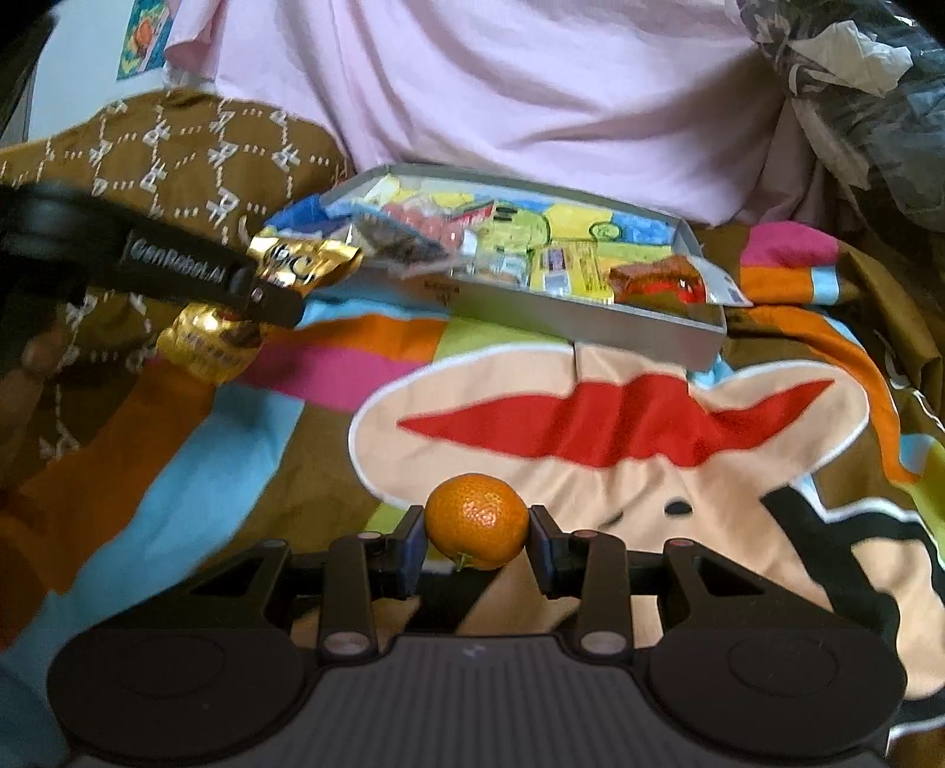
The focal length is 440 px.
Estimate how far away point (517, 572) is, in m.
0.182
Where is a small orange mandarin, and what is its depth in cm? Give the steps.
Position in the image: (476, 521)
Edge pixels: (476, 474), (476, 569)
Size in the image = 569 - 474 = 95 px
True size ≈ 3.0 cm
Distance from the camera = focal length × true size / size in the image = 440 × 3.0 / 95 = 13.9 cm
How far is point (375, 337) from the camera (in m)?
0.272
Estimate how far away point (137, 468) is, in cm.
19.3
